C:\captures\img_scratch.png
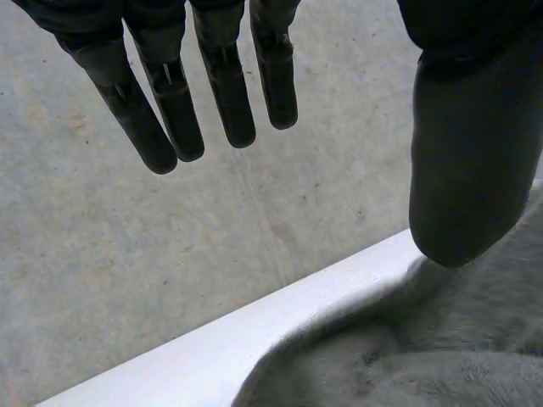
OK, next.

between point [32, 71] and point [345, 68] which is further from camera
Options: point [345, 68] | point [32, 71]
point [345, 68]
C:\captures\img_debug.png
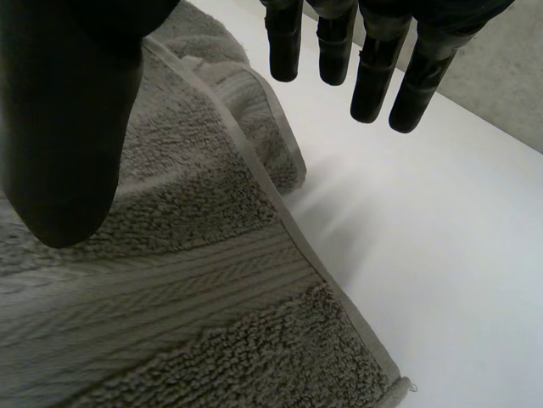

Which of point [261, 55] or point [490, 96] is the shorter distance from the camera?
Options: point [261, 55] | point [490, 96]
point [261, 55]
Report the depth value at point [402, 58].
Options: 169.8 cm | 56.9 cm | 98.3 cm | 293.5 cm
56.9 cm
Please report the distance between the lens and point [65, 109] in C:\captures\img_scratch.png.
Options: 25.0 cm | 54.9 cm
54.9 cm
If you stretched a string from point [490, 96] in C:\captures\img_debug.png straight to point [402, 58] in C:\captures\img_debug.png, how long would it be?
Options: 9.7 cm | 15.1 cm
15.1 cm
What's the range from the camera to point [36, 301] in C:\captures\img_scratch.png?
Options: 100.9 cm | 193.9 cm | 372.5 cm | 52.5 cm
52.5 cm
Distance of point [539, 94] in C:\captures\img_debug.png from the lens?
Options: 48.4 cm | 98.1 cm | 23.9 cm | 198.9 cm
48.4 cm
